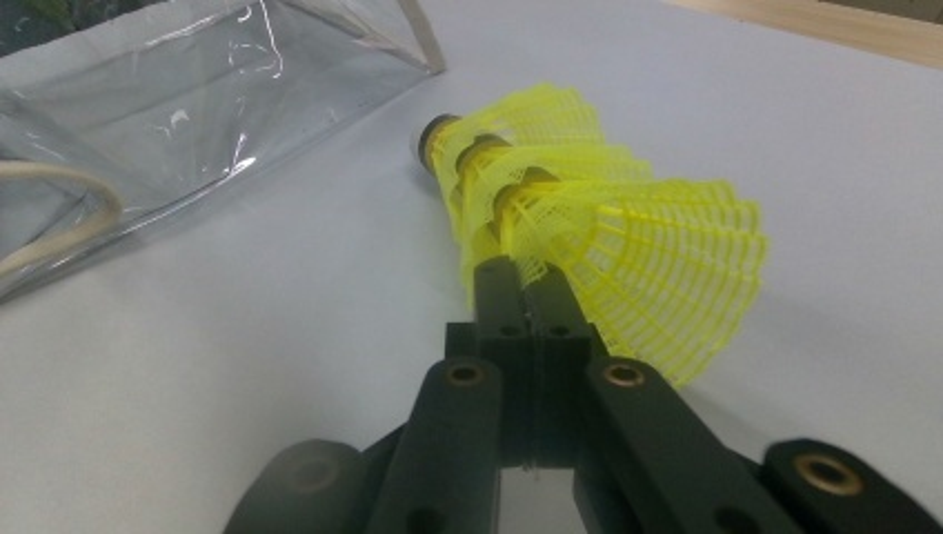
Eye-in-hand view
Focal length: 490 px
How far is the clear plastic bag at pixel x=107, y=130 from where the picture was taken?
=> 10.6 inches
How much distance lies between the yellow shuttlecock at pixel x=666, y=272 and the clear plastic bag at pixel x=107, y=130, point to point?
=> 11.9 inches
